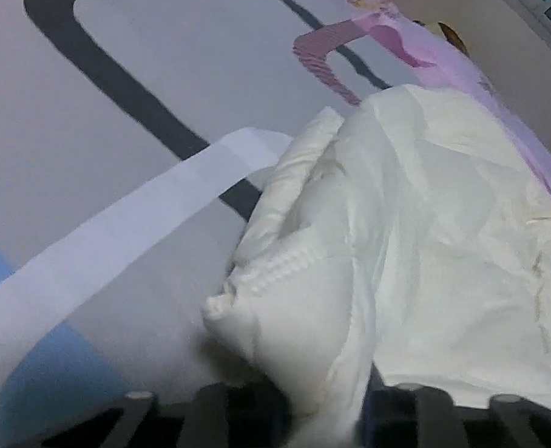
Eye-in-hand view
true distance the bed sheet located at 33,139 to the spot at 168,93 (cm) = 8.3
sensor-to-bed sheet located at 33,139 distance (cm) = 17.0
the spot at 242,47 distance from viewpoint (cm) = 29.6
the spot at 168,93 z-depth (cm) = 23.1
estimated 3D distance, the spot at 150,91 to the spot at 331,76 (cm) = 17.1
